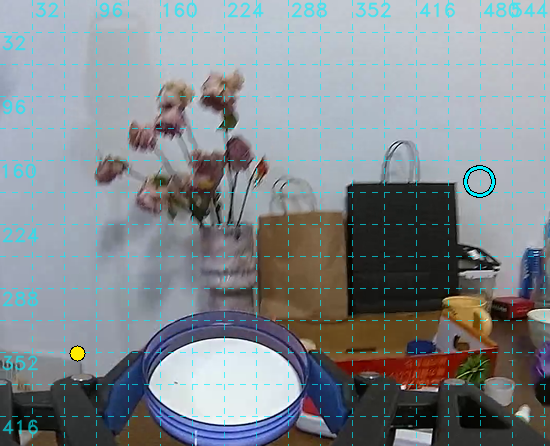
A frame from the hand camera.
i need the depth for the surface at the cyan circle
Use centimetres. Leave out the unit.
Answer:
92.7
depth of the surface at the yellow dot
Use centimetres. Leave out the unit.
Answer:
104.0
